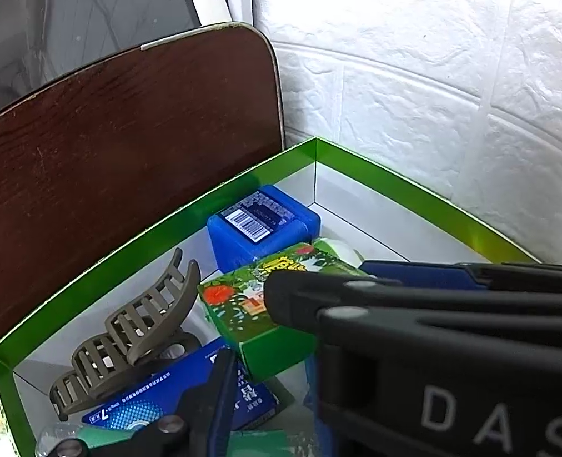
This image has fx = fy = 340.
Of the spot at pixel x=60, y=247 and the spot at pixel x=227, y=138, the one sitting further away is the spot at pixel x=227, y=138.
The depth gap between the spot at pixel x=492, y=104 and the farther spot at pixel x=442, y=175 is 4.7 centimetres.
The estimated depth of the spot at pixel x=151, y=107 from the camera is 16.2 centimetres.
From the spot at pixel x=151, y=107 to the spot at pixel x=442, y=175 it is 17.1 centimetres.
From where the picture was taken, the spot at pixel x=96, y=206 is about 16.2 centimetres away.
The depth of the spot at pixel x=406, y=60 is 16.9 centimetres.
